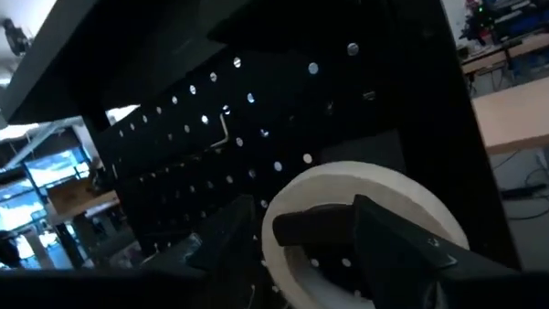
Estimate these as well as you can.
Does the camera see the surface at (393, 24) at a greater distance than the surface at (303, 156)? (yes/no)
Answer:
No.
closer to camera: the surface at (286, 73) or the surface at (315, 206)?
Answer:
The surface at (315, 206).
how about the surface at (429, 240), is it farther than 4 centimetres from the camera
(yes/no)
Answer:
Yes.
